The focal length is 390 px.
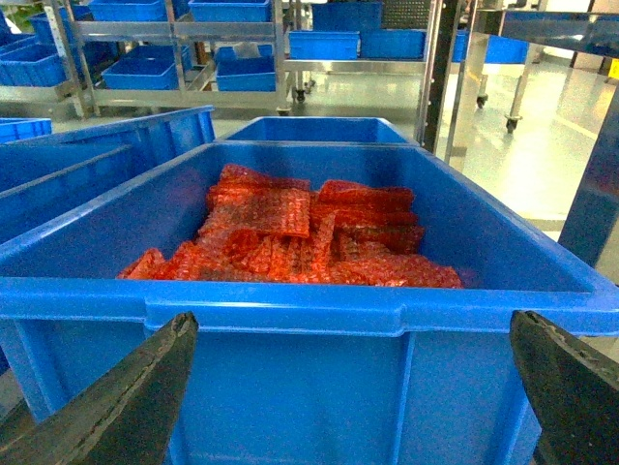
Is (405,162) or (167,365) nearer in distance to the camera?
(167,365)

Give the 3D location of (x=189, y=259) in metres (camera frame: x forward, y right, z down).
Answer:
(0.352, -0.114, 0.016)

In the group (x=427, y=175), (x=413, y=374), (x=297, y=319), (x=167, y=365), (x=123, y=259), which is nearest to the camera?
(x=167, y=365)

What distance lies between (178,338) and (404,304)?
0.124m

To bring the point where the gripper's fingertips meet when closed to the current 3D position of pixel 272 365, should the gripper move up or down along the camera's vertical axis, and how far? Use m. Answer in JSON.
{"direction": "down", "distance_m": 0.045}

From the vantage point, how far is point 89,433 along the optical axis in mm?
62

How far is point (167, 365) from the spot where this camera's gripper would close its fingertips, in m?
0.045

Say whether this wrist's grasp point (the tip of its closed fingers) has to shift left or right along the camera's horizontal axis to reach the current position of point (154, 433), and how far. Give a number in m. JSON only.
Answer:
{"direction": "left", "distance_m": 0.042}

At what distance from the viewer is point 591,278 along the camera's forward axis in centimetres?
21.3

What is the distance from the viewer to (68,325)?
8.19 inches

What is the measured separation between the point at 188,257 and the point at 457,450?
26.0cm

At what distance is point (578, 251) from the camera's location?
1.076ft

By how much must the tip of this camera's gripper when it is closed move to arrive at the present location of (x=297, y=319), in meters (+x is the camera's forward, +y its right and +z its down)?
(0.083, -0.018, 0.014)

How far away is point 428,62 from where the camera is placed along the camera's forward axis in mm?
847

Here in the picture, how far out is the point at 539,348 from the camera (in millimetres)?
90

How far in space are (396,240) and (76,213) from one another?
0.379 m

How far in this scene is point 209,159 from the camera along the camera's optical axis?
1.985 feet

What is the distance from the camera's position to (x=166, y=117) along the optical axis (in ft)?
2.600

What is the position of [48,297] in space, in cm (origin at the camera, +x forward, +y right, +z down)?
(19.0, -13.1, 2.8)

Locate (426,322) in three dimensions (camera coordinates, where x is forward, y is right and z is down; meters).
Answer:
(0.188, 0.053, 0.039)

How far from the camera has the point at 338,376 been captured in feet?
0.707

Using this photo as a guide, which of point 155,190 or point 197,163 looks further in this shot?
point 197,163

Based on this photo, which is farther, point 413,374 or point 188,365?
point 413,374

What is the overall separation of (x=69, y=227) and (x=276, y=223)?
24.6 cm

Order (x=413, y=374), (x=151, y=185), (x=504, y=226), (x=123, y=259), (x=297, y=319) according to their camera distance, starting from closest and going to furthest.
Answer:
(x=297, y=319) < (x=413, y=374) < (x=504, y=226) < (x=123, y=259) < (x=151, y=185)

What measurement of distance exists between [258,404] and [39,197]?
35.9cm

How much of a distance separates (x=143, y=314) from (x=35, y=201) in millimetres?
318
